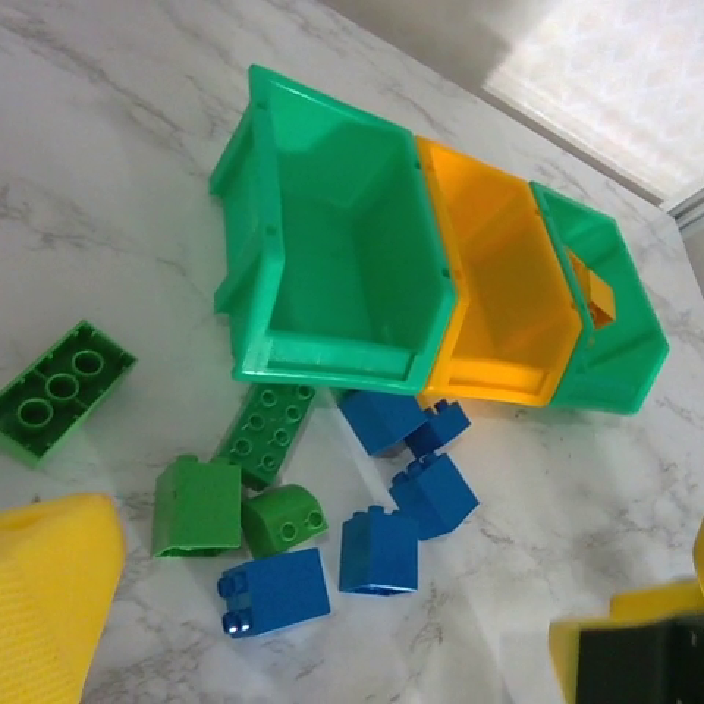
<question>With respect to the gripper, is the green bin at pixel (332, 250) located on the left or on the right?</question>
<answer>left</answer>
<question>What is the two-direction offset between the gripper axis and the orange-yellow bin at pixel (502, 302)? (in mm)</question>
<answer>right 73 mm, then down 125 mm</answer>
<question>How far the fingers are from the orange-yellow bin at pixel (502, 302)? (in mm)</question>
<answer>387 mm</answer>
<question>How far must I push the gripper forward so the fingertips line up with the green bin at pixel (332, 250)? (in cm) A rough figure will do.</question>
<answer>32 cm</answer>
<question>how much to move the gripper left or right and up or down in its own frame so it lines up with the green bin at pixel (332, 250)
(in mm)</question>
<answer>left 58 mm, then down 69 mm</answer>
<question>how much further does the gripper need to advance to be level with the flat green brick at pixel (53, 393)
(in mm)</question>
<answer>143 mm</answer>
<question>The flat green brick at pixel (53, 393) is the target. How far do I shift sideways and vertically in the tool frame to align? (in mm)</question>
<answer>left 162 mm, then down 72 mm</answer>
